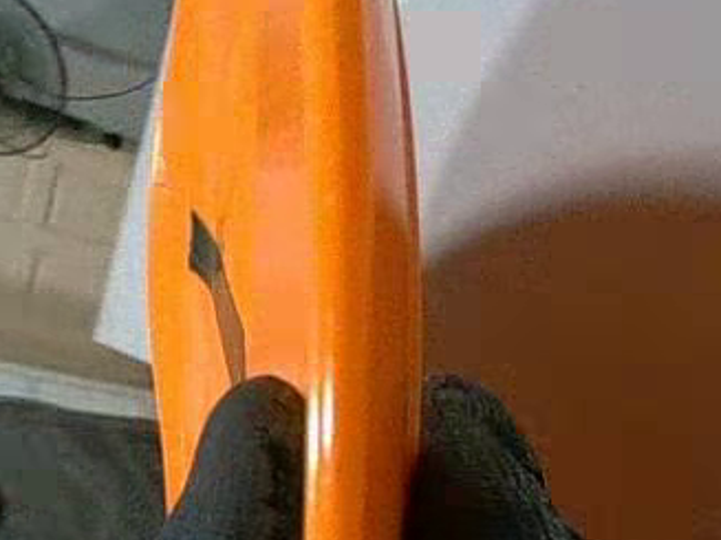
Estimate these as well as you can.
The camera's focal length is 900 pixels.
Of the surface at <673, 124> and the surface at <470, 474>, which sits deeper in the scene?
The surface at <673, 124>
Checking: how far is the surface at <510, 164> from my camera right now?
About 231 millimetres
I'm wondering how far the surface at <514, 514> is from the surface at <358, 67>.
About 35 millimetres
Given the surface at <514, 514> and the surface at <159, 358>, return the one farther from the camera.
The surface at <159, 358>
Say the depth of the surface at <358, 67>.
About 65 millimetres
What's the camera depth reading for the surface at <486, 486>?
About 70 millimetres
